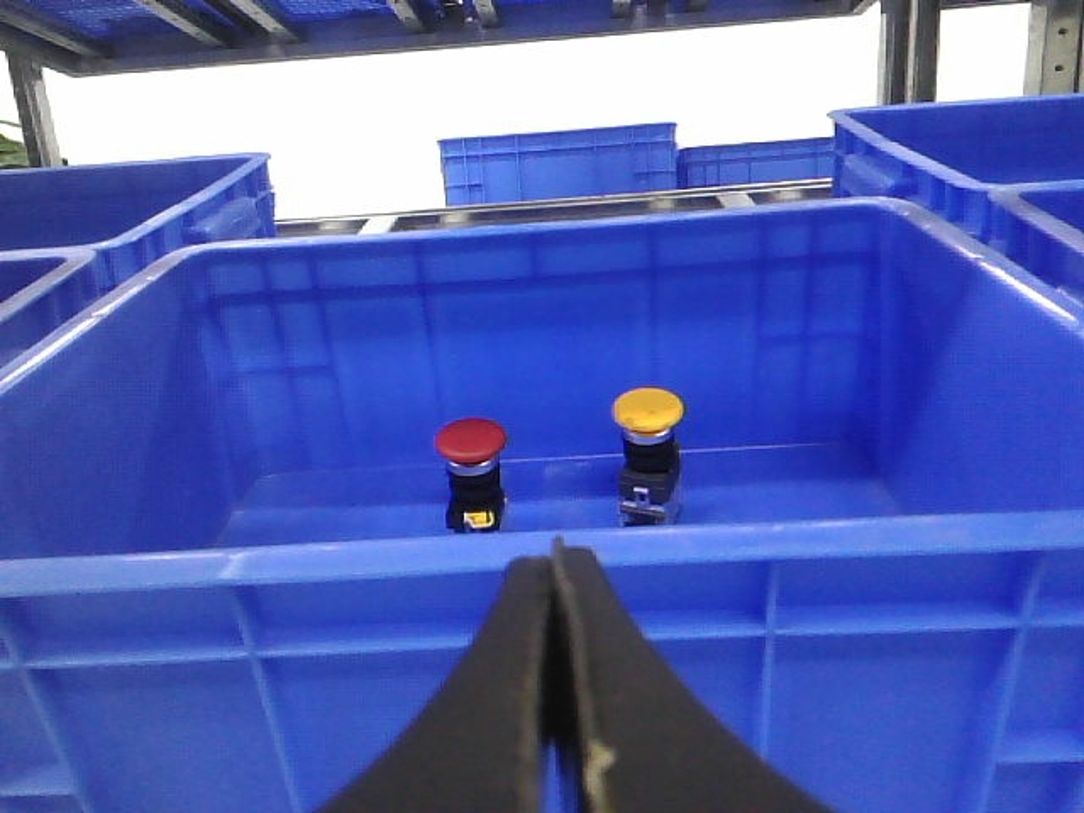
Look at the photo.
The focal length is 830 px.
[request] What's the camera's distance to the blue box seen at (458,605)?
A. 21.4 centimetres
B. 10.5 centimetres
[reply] A
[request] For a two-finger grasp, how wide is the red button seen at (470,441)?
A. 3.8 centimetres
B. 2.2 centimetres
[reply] A
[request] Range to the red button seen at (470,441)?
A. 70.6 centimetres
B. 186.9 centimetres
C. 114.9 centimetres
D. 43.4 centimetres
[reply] D
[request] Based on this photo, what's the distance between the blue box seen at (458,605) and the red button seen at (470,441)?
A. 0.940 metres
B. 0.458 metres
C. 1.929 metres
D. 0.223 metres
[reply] D
